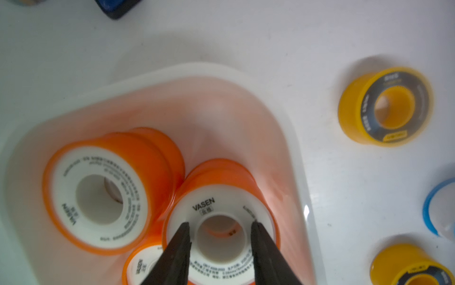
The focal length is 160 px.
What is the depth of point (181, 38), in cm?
13.1
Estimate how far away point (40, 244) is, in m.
0.097
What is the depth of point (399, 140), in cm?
11.8
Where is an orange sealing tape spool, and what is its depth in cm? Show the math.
Pixel: (106, 226)
Edges: (58, 150), (150, 223)
Apparent size = sqrt((150 - 58)^2 + (223 - 150)^2) = 117 px
True size: about 6.7 cm
Distance from the camera = focal length * true size / apparent size = 160 * 6.7 / 117 = 9.2 cm
